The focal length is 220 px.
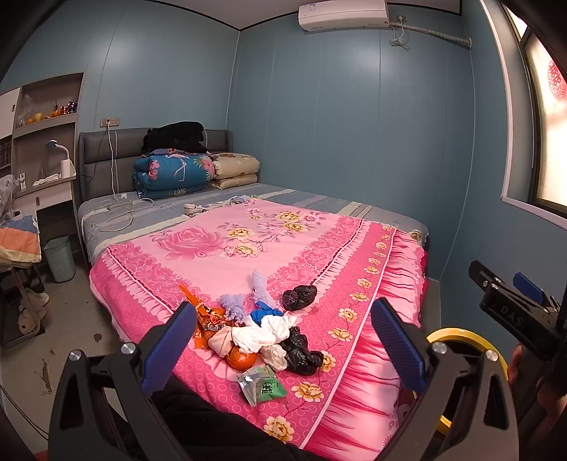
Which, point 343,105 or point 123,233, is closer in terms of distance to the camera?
point 123,233

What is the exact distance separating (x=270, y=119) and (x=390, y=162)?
52.89 inches

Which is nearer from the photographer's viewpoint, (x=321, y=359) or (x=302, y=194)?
(x=321, y=359)

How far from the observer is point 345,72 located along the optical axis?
1.519 m

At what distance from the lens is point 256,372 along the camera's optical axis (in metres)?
0.303

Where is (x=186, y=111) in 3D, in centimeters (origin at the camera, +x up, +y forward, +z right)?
(145.6, 197.2, -109.5)

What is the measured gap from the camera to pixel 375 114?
1.524 metres

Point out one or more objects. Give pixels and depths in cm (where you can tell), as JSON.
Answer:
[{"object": "pale green wastebasket", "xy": [60, 256]}, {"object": "green snack packet", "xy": [264, 384], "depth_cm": 29.4}, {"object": "orange wrapper", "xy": [205, 315], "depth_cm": 39.6}, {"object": "separate black bag", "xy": [299, 297], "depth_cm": 51.8}, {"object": "yellow-rimmed bin", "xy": [457, 336], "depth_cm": 33.6}, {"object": "tangerine", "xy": [242, 358], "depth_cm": 33.9}]

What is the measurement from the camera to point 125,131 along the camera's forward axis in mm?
1434

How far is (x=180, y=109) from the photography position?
1.888m

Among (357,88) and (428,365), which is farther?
(357,88)

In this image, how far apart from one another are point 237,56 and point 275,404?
3341 mm

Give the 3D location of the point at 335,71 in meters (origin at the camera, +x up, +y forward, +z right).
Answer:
(1.601, 1.565, 0.489)

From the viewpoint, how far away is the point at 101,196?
136.3 centimetres

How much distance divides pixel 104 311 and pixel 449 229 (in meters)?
2.432

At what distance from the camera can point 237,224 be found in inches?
41.39

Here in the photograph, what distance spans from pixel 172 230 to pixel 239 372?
79.6cm

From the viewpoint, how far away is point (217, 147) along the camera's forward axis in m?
2.376
